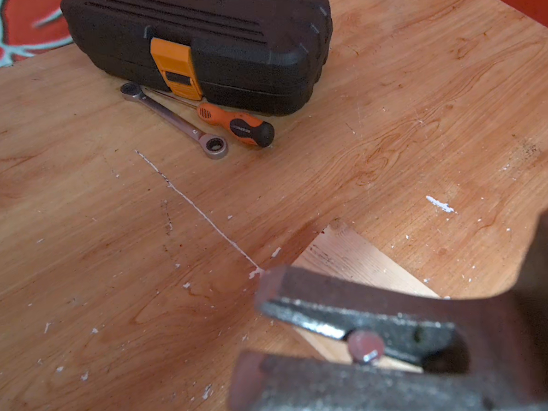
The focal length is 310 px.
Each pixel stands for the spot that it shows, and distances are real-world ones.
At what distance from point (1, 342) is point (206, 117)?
0.23 metres

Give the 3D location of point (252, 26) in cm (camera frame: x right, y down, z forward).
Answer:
(-1.6, -15.7, 31.3)

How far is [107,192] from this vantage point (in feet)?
1.02

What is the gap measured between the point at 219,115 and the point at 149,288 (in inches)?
6.48

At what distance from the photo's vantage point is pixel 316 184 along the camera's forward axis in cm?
29.6

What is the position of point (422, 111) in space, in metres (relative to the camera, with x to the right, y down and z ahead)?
(0.172, -0.103, 0.337)

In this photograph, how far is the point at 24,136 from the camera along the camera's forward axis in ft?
1.17

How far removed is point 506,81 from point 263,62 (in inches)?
12.25

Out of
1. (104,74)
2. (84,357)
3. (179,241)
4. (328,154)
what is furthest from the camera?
(104,74)

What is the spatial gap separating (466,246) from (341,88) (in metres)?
0.22

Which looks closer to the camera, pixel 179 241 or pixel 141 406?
pixel 141 406

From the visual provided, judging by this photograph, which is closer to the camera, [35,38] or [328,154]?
[328,154]

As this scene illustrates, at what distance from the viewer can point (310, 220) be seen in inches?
10.90

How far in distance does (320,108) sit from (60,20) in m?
0.32

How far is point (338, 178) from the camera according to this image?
298mm

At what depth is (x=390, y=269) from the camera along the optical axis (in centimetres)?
20.2

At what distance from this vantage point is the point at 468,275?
23.2 cm

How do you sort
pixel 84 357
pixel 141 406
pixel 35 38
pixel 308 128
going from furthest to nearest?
pixel 35 38
pixel 308 128
pixel 84 357
pixel 141 406

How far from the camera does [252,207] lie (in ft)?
0.95

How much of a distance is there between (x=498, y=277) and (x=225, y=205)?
0.805 feet

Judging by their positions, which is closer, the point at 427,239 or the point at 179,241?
the point at 427,239

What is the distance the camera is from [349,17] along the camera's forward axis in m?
0.44

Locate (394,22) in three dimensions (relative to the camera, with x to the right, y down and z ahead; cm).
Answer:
(17.4, -24.6, 43.3)
